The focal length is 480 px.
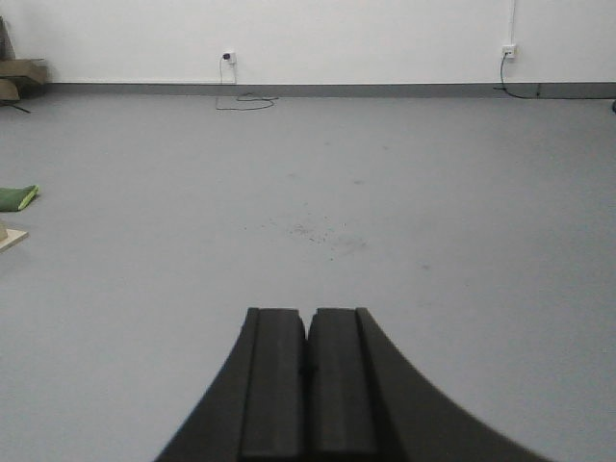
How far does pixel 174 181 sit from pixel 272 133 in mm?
797

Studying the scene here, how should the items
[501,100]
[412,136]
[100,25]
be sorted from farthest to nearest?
[100,25] > [501,100] > [412,136]

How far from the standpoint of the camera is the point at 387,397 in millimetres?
108

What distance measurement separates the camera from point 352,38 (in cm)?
343.4

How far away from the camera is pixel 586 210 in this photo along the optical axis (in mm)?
1859

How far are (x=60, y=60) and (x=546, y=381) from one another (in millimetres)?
4842

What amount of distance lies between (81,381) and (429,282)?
107.9 centimetres

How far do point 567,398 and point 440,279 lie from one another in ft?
1.71

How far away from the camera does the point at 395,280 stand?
158.3 cm

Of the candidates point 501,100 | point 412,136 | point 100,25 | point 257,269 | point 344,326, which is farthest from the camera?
point 100,25

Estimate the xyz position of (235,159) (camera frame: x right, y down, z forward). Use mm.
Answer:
(-434, -326, 2710)

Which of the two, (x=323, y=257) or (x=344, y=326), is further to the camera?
(x=323, y=257)

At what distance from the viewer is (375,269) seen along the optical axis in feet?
5.40

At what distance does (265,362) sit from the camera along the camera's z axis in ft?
0.42

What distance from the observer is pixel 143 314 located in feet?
5.11

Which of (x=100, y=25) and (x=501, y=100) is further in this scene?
(x=100, y=25)

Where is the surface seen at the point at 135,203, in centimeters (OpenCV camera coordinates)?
(-85.6, -6.2, 231.2)

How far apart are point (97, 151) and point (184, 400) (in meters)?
2.29

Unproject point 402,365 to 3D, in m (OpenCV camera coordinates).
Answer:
(0.024, 0.039, 0.124)

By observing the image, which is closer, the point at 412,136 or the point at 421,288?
the point at 421,288

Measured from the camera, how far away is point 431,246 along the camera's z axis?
5.698 feet

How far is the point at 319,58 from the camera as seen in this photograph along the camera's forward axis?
141.39 inches

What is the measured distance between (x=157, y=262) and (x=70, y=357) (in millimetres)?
493
